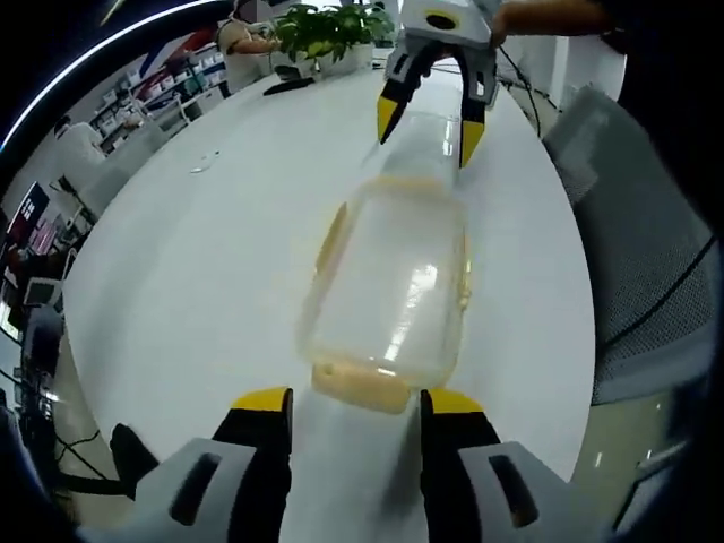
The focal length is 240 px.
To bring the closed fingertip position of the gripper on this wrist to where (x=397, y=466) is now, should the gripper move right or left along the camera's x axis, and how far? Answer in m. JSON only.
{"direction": "right", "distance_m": 0.027}

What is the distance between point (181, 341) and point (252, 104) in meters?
0.71

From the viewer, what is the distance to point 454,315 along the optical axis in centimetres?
15.8

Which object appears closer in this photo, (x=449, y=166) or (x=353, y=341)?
(x=353, y=341)

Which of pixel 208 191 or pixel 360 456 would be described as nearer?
pixel 360 456

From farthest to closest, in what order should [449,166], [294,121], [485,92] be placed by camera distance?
[294,121] > [449,166] > [485,92]

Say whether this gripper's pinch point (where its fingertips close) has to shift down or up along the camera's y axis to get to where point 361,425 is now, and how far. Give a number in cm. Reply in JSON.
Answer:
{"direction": "down", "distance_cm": 4.1}

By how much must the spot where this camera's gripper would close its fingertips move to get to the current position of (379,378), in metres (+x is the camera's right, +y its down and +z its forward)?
(0.016, 0.012, 0.017)

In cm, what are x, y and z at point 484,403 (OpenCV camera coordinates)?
(8.2, 8.0, 12.5)

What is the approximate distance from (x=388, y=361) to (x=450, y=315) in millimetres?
54

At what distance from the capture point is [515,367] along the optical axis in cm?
13.3

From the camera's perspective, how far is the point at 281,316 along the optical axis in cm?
17.4

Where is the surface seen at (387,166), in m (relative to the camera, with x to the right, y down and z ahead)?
(0.033, -0.128, 0.251)

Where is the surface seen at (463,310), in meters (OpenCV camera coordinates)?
(0.075, 0.022, 0.159)

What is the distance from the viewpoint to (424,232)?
0.644ft

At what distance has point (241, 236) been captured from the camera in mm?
223

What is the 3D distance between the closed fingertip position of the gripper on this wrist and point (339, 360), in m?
0.03

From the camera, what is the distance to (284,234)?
0.21 meters

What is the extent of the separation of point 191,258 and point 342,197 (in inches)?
7.10

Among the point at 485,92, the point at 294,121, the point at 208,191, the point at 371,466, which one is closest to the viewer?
the point at 371,466

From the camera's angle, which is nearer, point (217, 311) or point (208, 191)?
point (217, 311)

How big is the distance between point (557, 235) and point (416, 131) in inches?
9.33

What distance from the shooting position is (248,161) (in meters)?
0.31

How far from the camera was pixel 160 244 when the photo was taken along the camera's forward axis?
0.25 m

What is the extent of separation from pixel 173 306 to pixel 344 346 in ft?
0.61

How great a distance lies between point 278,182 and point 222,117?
0.60m

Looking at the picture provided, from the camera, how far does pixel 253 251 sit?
21.0cm
